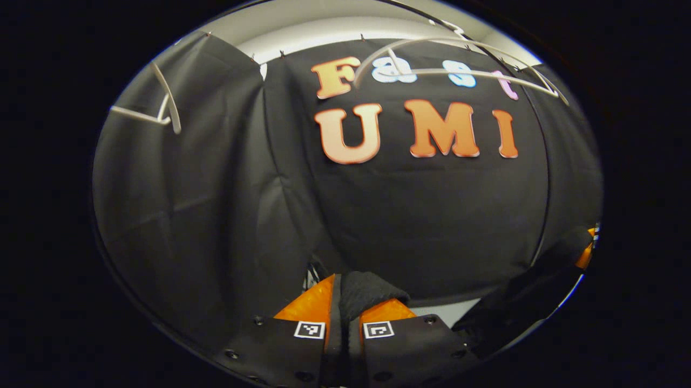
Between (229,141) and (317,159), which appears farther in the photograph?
(317,159)

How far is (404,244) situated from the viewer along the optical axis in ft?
2.59

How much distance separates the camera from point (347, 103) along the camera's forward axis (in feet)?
2.42

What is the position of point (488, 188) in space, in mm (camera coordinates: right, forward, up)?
(716, 641, 49)

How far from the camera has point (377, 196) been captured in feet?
2.58

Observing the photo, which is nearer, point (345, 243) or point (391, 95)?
point (391, 95)

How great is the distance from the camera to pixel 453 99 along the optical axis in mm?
608

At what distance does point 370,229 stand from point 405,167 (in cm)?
37.0

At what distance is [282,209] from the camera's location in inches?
32.39

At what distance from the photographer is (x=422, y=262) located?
2.562ft

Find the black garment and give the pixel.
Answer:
(367, 291)

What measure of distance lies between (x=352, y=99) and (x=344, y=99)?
0.04 meters

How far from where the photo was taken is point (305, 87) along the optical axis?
0.77m

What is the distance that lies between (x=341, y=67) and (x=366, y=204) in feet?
2.87

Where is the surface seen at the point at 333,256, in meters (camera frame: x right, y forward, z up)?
(-0.064, 0.907, -0.370)

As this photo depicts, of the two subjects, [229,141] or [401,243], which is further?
[401,243]

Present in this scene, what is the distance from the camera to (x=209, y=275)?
0.42 metres

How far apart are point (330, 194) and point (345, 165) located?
18.1 centimetres
